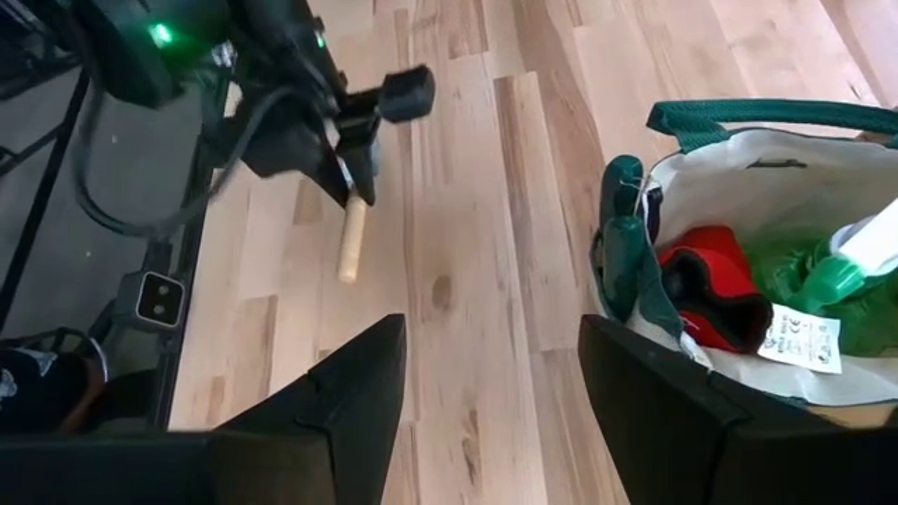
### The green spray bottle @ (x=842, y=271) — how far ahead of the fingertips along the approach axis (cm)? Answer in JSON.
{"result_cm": 6.6}

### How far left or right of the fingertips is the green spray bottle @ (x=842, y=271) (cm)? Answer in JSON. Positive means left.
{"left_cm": -13.9}

